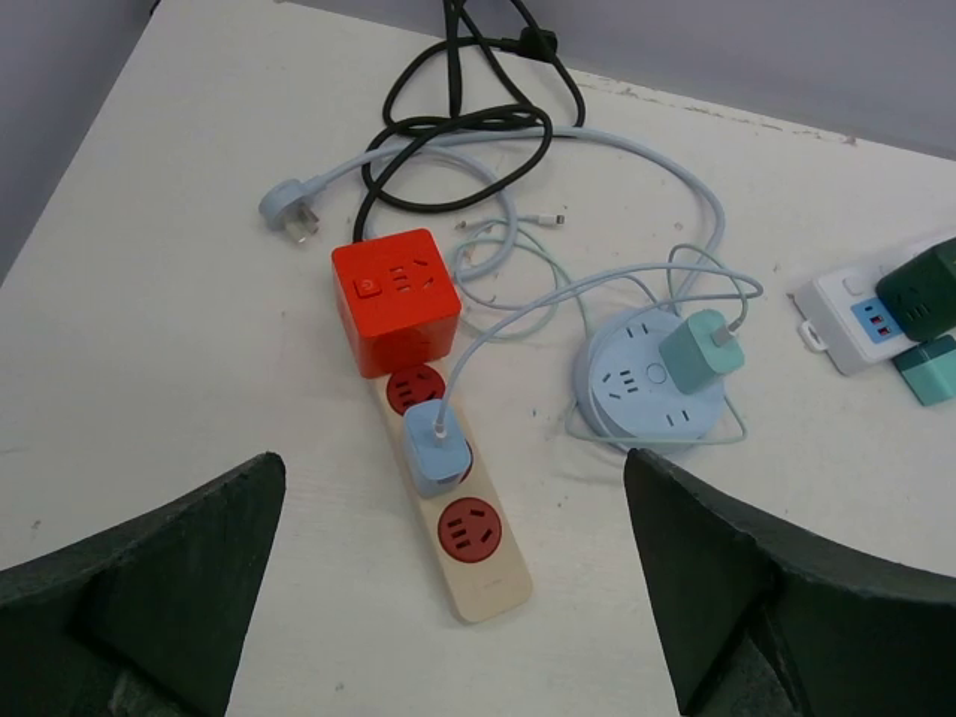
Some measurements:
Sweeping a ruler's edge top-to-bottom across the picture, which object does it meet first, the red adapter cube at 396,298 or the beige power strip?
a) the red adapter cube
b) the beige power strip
a) the red adapter cube
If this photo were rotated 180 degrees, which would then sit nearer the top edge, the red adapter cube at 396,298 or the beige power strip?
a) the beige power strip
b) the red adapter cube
a) the beige power strip
